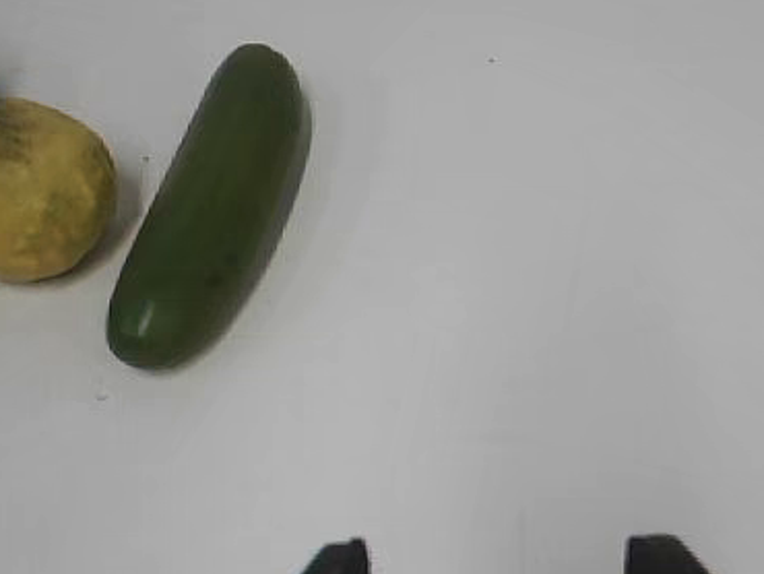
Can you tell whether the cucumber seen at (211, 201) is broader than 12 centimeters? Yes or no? No
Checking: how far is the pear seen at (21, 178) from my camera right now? 39.6 centimeters
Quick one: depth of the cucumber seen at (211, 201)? 41.7 centimeters
